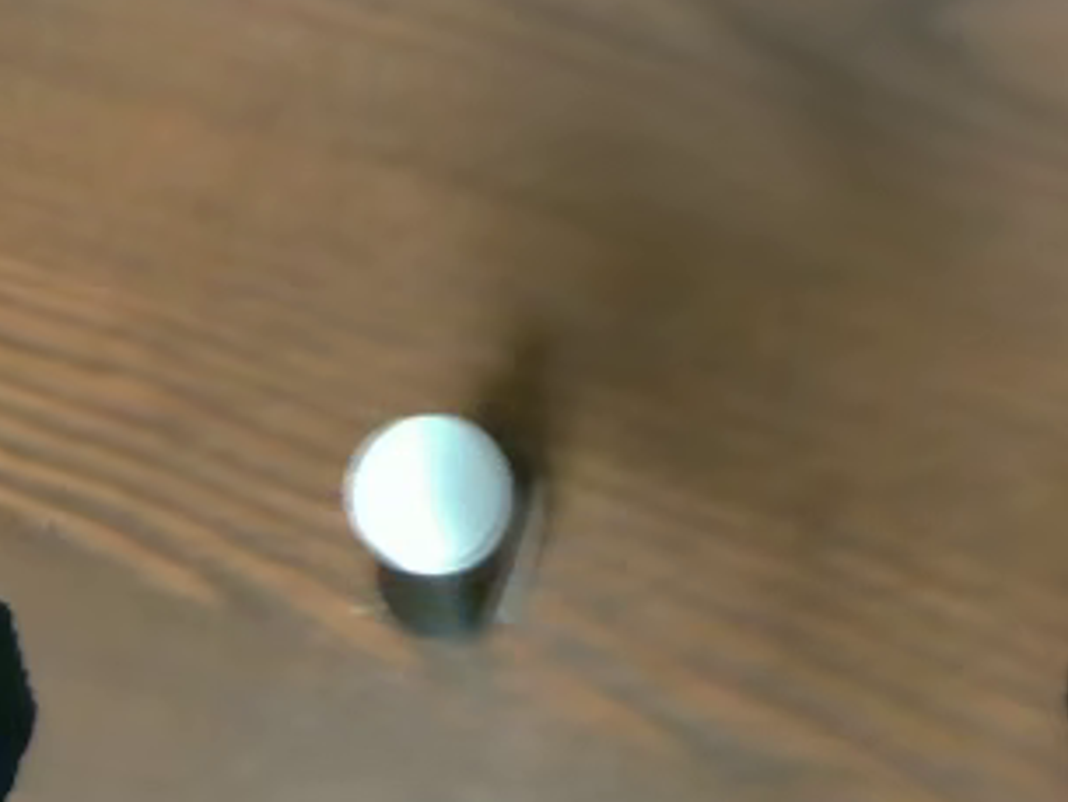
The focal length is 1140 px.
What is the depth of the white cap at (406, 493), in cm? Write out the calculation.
Physical size ~ 3.3 cm
Endpoints: (344, 493), (512, 493)
Size in pixels = 512 - 344 = 168 px
Distance from the camera = focal length * physical size / size in pixels = 1140 * 3.3 / 168 = 22.4 cm
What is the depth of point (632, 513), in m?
0.329
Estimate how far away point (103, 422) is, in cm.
34.7
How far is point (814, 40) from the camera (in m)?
0.385
